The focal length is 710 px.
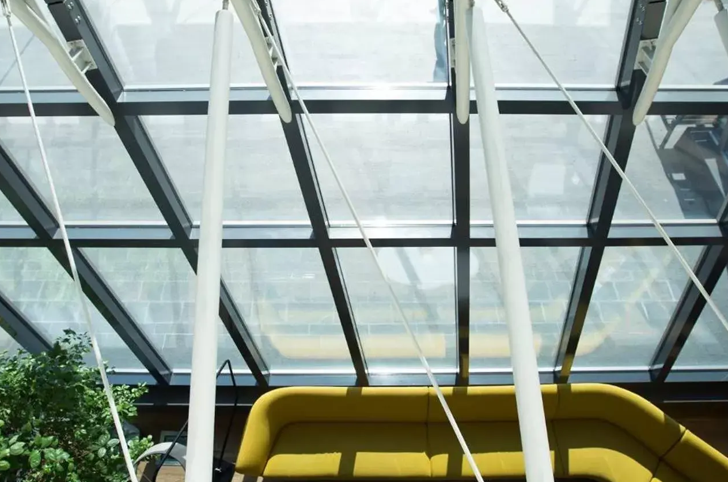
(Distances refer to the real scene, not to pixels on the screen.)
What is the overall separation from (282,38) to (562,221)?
2.51 metres

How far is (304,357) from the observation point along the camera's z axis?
6.87 meters

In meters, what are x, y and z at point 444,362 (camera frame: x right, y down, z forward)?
(0.76, 1.13, 6.81)

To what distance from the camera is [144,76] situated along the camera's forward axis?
4147mm

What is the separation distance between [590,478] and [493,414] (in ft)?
3.11

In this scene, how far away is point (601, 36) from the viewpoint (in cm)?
389

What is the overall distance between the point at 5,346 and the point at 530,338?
6041 millimetres

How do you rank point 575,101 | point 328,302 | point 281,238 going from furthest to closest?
point 328,302 → point 281,238 → point 575,101

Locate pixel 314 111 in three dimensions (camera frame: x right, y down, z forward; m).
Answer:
(-0.30, -0.77, 4.22)

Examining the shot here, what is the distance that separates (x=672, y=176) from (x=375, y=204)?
6.52 ft

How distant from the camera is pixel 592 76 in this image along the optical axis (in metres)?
4.11

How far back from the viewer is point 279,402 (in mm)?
6047

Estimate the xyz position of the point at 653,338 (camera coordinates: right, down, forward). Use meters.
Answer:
(2.57, 0.86, 6.49)

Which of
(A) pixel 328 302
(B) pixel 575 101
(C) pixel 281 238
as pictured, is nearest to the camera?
(B) pixel 575 101

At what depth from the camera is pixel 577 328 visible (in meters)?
6.05

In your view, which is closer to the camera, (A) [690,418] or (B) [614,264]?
(B) [614,264]

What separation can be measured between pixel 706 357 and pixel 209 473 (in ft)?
19.1

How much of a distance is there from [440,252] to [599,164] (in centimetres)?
139

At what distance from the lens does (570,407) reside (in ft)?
19.8

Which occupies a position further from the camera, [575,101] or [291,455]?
[291,455]

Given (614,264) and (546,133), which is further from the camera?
(614,264)

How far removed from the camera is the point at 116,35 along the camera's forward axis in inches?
153

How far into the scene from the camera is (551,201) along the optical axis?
5.04m
